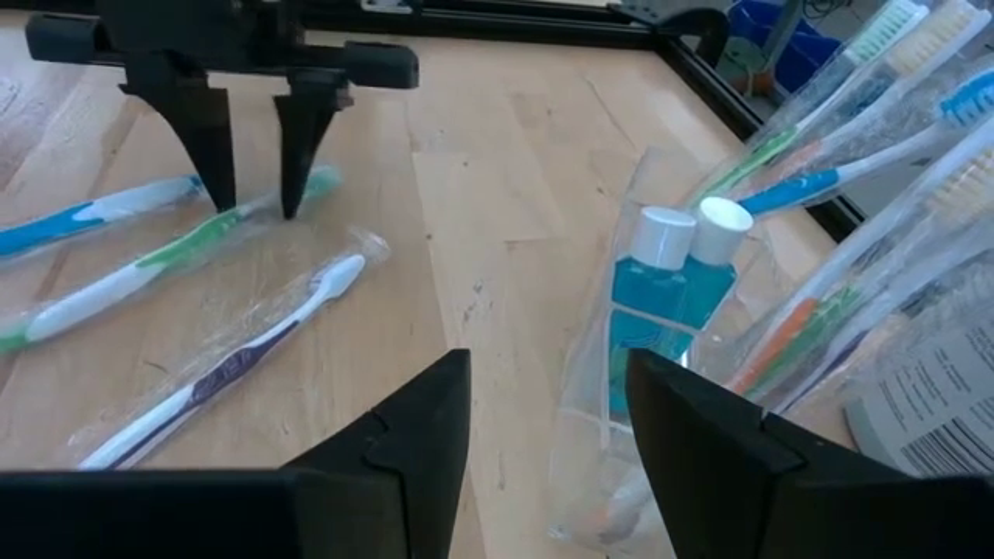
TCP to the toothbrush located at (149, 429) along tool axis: 0.07 m
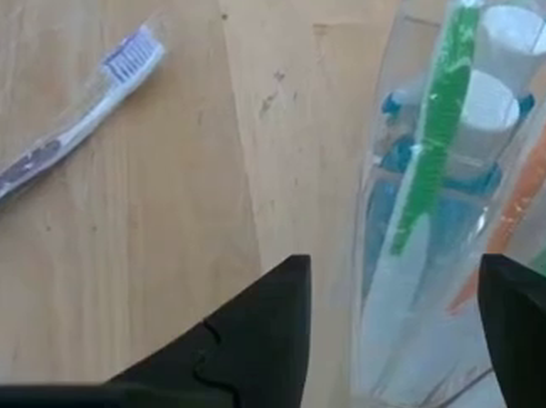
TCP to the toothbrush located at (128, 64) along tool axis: 0.15 m
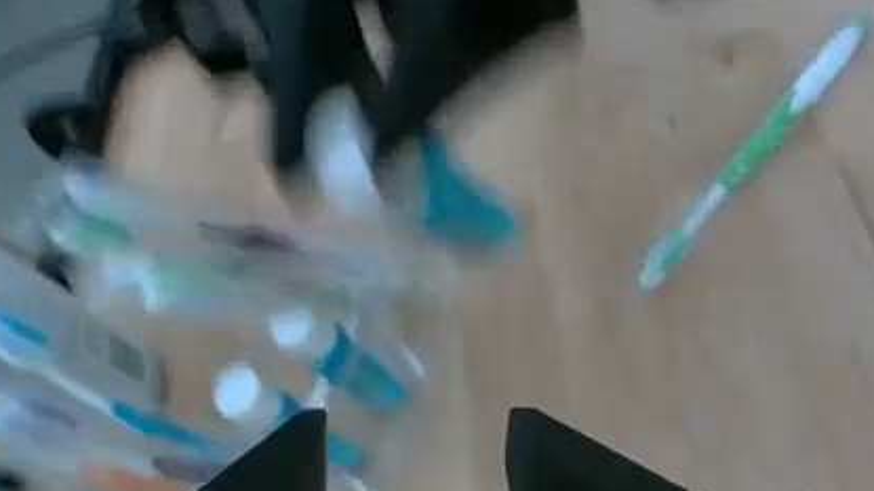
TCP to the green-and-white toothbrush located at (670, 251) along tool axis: 0.21 m
